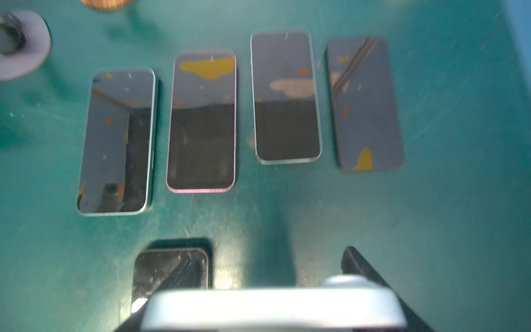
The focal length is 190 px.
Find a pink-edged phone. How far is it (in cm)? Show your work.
Position in the image: (201, 123)
Opposite edges: (201, 192), (202, 51)
Size in the image = sqrt((202 - 201)^2 + (192 - 51)^2) = 141 px
Real size: about 15.3 cm
Distance from the camera = focal length * real size / size in the image = 190 * 15.3 / 141 = 20.6 cm
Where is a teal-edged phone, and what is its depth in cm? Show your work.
Position in the image: (115, 144)
Opposite edges: (112, 215), (121, 70)
Size in the image = sqrt((121 - 112)^2 + (215 - 70)^2) = 145 px
Real size: about 15.2 cm
Distance from the camera = focal length * real size / size in the image = 190 * 15.2 / 145 = 19.9 cm
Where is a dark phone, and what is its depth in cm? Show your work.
Position in the image: (365, 103)
Opposite edges: (357, 37), (372, 170)
Size in the image = sqrt((372 - 357)^2 + (170 - 37)^2) = 134 px
Real size: about 15.2 cm
Distance from the camera = focal length * real size / size in the image = 190 * 15.2 / 134 = 21.6 cm
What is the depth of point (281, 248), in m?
0.19
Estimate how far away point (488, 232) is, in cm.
19.2
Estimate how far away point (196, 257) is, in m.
0.18
